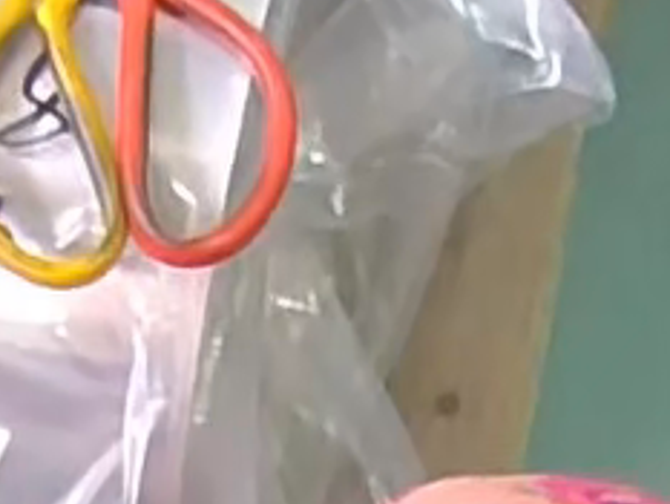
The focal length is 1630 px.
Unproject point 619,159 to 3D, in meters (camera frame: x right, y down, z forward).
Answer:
(0.153, -0.050, 0.911)

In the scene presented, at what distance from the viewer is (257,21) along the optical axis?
1.458ft

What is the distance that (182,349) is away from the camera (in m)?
0.42

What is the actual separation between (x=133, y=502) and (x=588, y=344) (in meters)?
0.47

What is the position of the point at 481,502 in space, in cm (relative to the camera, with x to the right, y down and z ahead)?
(3.1, 5.4, 36.0)

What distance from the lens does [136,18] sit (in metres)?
0.43

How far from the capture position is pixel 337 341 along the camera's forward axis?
0.57m

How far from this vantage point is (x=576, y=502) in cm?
36.3

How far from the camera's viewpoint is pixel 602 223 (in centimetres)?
88.8

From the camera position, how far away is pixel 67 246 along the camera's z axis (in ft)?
1.40

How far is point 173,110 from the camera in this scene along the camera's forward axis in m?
0.44

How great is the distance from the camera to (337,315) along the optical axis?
577mm

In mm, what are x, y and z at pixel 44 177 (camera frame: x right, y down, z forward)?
(-78, -20, 433)
